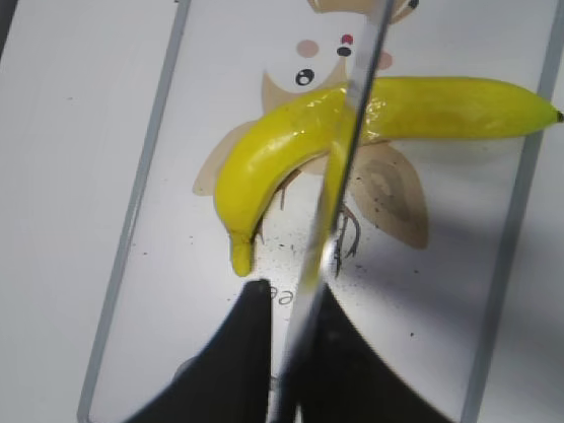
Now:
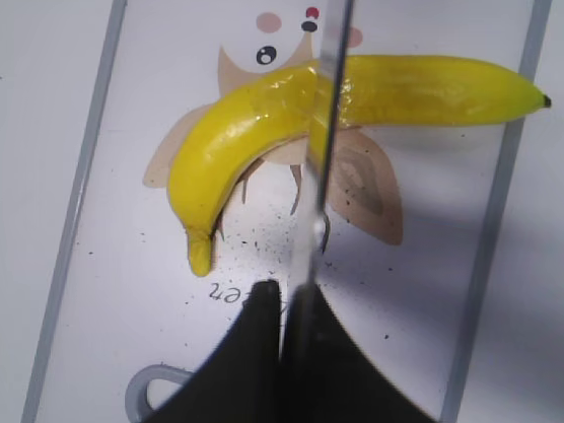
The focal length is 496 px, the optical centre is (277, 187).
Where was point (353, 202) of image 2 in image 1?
[382, 209]
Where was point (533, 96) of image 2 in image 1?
[546, 113]
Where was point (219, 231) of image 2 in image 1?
[259, 235]
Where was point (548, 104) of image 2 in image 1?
[561, 120]
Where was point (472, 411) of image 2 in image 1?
[494, 408]
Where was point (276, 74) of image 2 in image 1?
[313, 94]
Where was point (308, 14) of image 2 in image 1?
[344, 41]
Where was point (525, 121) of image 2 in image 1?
[544, 134]
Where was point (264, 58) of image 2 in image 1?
[302, 79]
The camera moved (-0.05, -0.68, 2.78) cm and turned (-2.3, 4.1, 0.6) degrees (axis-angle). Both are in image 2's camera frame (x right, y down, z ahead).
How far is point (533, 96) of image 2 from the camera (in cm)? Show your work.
Match in image 1: (546, 113)
Lens distortion: small
With the camera's turn undone = (546, 113) rotated by (2.3, -4.1, -0.6) degrees = (502, 93)
Disparity in x = 502 - 533 = -31 px
Pixels from centre = 502 - 277 = 225 px
Depth = (focal length · move right - pixels from centre · move ahead) / disparity = (496 · (-0.05) - 225 · 2.78) / (-31) = (-24.8 - 625.5) / (-31) = -650.3 / (-31) = 21.0 cm
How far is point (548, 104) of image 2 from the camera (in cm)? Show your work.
Match in image 1: (561, 120)
Lens distortion: small
With the camera's turn undone = (561, 120) rotated by (2.3, -4.1, -0.6) degrees = (516, 100)
Disparity in x = 516 - 548 = -32 px
Pixels from centre = 516 - 277 = 239 px
Depth = (focal length · move right - pixels from centre · move ahead) / disparity = (496 · (-0.05) - 239 · 2.78) / (-32) = (-24.8 - 664.42) / (-32) = -689.22 / (-32) = 21.5 cm
